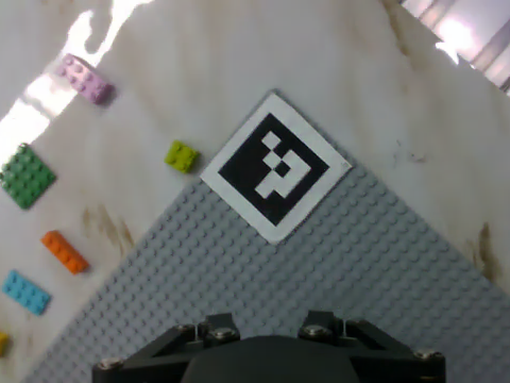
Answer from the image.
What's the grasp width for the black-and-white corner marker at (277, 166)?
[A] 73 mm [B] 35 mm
A
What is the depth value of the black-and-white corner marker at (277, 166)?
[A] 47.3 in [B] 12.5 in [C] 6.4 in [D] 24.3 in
B
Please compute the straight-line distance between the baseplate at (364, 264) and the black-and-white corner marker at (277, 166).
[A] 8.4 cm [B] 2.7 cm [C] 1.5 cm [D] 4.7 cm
A
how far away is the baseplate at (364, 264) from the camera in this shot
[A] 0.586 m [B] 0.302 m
B
